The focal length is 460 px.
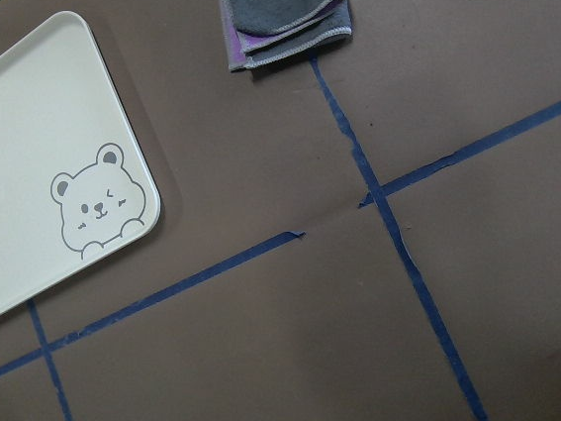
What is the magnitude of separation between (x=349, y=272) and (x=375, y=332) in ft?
0.18

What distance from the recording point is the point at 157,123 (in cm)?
46.4

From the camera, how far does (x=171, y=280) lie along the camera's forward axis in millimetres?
454

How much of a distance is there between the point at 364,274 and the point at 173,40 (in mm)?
298

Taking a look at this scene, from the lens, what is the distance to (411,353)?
0.38m

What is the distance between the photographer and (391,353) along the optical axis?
38.8cm

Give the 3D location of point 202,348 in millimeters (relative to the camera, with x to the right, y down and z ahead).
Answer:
(-75, 133, 442)

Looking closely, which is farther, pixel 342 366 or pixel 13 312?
pixel 13 312

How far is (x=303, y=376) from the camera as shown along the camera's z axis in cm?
41.1

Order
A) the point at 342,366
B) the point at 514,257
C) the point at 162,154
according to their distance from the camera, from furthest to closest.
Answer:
the point at 162,154, the point at 342,366, the point at 514,257

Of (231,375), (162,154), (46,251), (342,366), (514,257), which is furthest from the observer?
(46,251)

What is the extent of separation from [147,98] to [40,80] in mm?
144

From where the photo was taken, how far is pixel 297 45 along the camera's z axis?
410 mm

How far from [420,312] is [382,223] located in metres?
0.08

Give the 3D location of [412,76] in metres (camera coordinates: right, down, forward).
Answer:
(0.112, -0.114, 0.389)

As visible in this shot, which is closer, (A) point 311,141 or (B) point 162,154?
(A) point 311,141

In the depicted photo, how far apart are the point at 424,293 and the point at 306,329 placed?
0.355 feet

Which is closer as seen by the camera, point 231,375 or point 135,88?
point 231,375

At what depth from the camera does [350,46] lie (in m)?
0.41

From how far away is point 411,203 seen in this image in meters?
0.39

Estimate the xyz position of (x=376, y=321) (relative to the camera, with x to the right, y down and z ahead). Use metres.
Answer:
(0.082, 0.095, 0.392)

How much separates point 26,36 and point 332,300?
45.4 cm

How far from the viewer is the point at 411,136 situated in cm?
38.8
